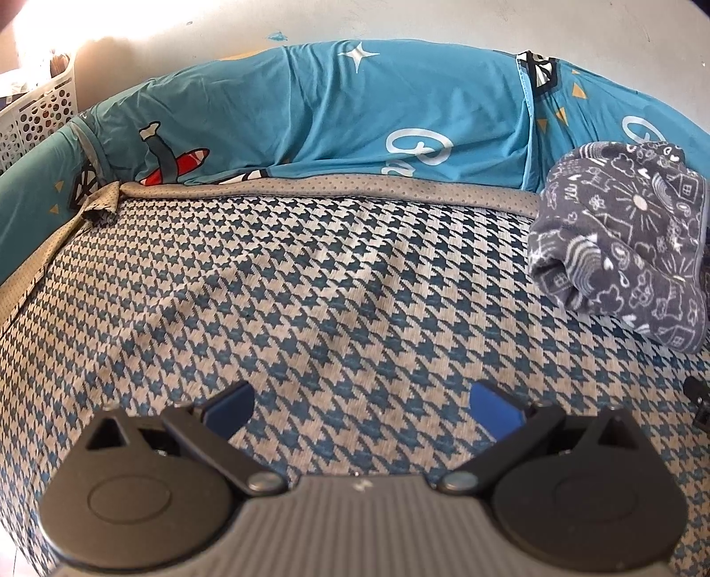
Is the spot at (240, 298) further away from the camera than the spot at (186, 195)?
No.

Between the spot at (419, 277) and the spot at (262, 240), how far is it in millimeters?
161

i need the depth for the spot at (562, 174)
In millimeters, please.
261

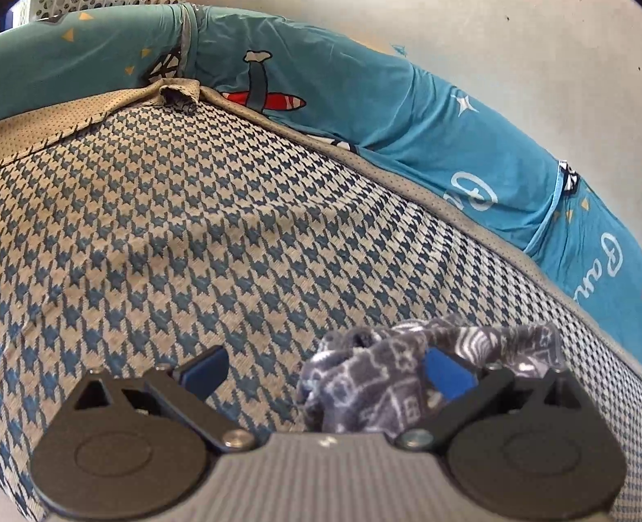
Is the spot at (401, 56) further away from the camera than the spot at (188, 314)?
Yes.

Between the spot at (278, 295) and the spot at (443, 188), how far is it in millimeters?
321

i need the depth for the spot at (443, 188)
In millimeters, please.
427

